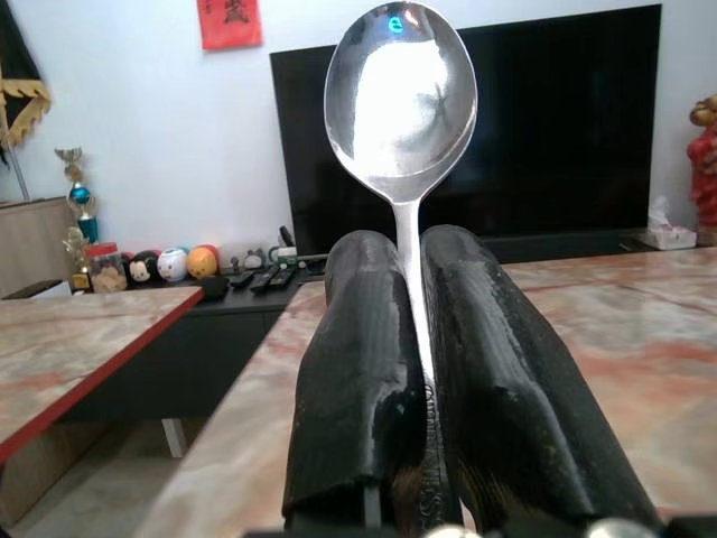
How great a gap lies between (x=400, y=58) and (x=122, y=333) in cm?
70.9

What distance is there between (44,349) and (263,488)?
1.705ft

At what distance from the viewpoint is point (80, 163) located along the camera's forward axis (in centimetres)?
157.1

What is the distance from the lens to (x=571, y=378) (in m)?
0.066

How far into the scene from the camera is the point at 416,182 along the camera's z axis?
11.4 cm

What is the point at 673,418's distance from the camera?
1.144 feet

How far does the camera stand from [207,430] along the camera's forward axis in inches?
16.03

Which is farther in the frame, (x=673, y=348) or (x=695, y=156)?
(x=695, y=156)

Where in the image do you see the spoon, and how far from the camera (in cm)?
[400,96], 11.2 cm

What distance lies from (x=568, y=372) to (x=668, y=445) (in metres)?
0.343

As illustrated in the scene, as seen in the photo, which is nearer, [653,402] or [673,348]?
[653,402]

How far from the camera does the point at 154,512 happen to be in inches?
12.45

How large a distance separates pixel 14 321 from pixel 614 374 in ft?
3.228

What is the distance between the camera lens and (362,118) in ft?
0.373

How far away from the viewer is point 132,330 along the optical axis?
699 mm

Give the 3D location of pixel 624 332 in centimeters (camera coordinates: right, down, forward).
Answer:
(30.6, 7.3, 49.7)

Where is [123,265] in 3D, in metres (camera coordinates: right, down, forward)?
(-0.821, -0.009, 1.566)
